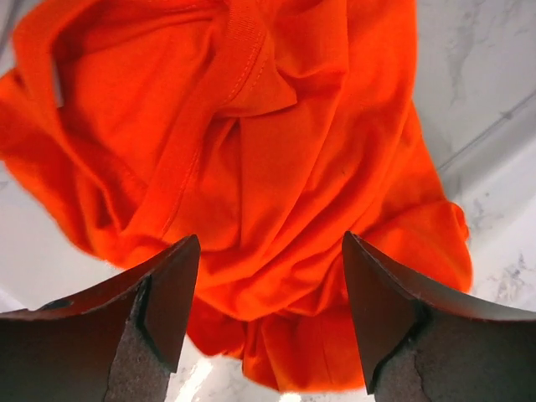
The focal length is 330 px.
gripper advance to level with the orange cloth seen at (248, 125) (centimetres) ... 5.5
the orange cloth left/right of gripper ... left
